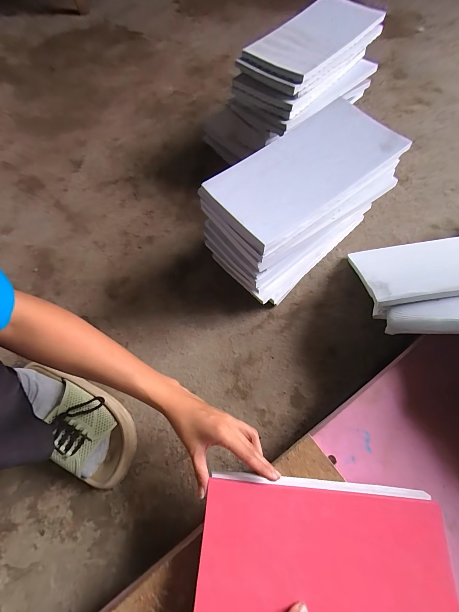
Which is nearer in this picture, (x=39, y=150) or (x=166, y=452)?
(x=166, y=452)

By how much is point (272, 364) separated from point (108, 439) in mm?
288

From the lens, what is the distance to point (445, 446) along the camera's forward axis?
360 millimetres

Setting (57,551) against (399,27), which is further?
(399,27)

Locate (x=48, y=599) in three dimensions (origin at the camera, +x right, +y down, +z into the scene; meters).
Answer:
(-0.247, 0.400, 0.363)

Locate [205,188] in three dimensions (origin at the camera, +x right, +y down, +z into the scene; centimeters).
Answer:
(-3.3, -16.1, 36.3)

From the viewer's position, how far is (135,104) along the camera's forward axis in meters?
0.737

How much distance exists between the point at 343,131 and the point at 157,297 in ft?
1.360

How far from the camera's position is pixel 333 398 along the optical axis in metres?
0.448

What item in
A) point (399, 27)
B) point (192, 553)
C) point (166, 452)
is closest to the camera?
point (192, 553)

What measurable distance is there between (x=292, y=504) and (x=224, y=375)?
0.208 metres

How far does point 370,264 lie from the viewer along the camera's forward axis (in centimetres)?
53.3

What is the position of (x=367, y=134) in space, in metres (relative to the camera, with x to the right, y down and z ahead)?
(0.202, -0.250, 0.389)

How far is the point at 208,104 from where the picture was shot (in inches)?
29.17

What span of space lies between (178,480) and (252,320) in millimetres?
287

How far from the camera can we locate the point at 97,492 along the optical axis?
41.1cm

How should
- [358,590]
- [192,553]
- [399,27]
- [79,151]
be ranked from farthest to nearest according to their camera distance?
[399,27] → [79,151] → [192,553] → [358,590]

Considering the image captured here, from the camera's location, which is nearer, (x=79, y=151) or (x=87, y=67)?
(x=79, y=151)

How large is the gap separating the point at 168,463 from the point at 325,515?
0.237 m

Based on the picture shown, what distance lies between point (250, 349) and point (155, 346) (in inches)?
6.84

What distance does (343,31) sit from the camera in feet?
1.615

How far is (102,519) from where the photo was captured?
0.399 metres

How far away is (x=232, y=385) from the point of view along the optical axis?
462 mm
